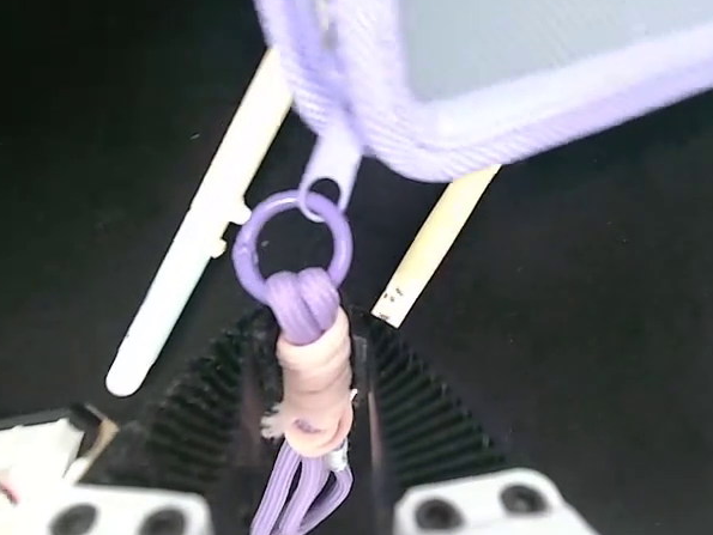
Measure pixel [482, 350] to the white pen @ [195, 260], straight line. Answer in millimetres. Leave out the unit. -> 107
Length of the straight line joining pixel [530, 158] and pixel [363, 195]? Answer in millimetres. Leave out the unit. -> 56
What's the distance from my viewpoint to pixel [602, 222]? Answer in millimetres. Leave out the unit. -> 189
From this vantage point, how far off is pixel [396, 376]? Answer in millimetres. Leave out the unit. -> 109
What is the distance between the pale wooden stick @ [435, 242] and pixel [120, 378], measured point to point? Answer in millimetres. Leave out the unit. -> 117
Please tell me the depth of the white pen @ [195, 260] as seen from the camera. Answer in millimetres. Leave out the unit. -> 171
camera to the pale wooden stick @ [435, 242] distance pls
Answer in millimetres. Leave out the unit. -> 180
What's the range from the camera to pixel [482, 350]? Answer in millimetres. Leave out the unit. -> 202
